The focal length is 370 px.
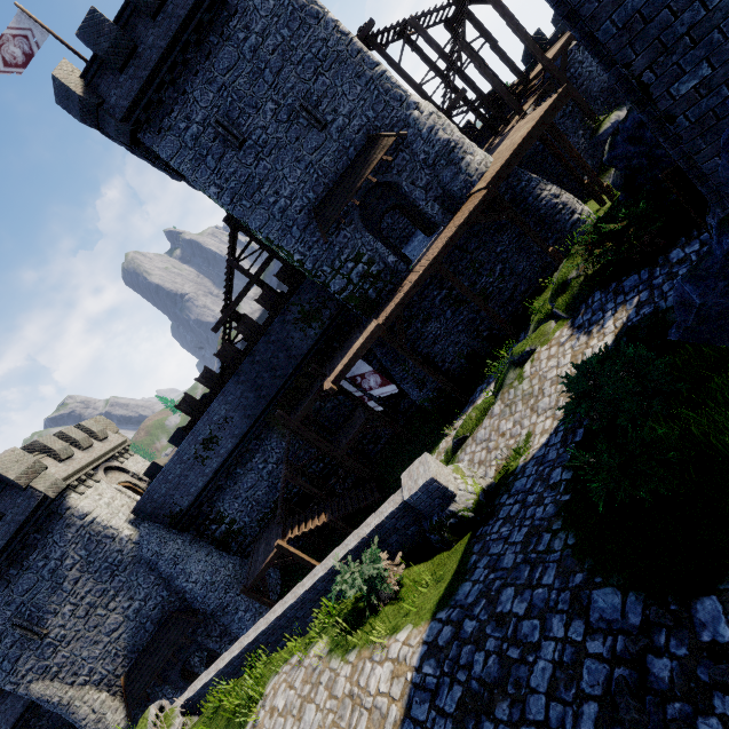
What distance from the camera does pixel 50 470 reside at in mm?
19932

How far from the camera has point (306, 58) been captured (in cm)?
1683

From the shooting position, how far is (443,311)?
64.4ft

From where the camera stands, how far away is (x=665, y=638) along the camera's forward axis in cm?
383

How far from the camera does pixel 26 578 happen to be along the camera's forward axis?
19.3 metres

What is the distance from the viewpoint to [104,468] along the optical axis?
24617 mm

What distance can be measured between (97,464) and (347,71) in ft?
87.7

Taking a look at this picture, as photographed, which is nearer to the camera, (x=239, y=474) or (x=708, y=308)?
(x=708, y=308)

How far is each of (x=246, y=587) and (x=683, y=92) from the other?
22587mm

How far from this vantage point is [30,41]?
652 inches

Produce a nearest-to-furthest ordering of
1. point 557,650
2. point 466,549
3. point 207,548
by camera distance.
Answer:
point 557,650
point 466,549
point 207,548

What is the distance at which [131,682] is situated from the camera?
20.4 m

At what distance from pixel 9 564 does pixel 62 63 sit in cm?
2409

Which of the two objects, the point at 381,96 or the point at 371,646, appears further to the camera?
the point at 381,96

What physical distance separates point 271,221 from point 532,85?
56.6ft

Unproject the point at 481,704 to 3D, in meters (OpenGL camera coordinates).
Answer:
(1.53, -4.46, -4.80)

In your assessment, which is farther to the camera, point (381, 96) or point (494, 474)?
point (381, 96)

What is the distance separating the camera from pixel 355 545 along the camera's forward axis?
9798 mm

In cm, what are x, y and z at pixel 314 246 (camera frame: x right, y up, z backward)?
(-259, 605, -1880)

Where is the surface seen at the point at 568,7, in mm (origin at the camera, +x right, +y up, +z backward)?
(2631, 4613, -4741)

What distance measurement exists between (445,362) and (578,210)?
9.93m

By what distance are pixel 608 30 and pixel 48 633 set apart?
102 ft

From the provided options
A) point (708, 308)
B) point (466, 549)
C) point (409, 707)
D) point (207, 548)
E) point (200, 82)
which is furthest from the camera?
point (207, 548)
